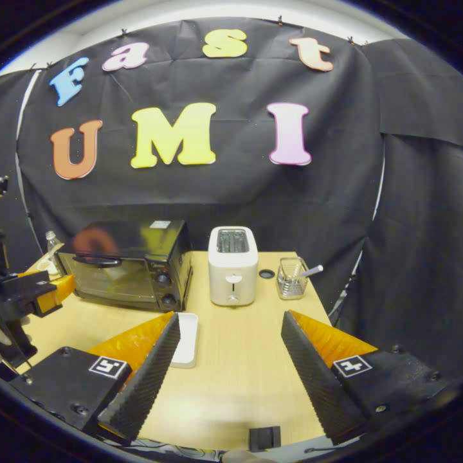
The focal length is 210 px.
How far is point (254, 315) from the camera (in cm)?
48.3
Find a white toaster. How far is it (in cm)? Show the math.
Position in the image: (233, 249)
Endpoints: (208, 266), (256, 266)
Span in pixels = 256 - 208 = 48 px
Physical span ≈ 11.0 cm
Depth = focal length × physical span / span in pixels = 210 × 11.0 / 48 = 48.1 cm
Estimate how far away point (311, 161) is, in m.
0.717
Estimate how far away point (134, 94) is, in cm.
62.6
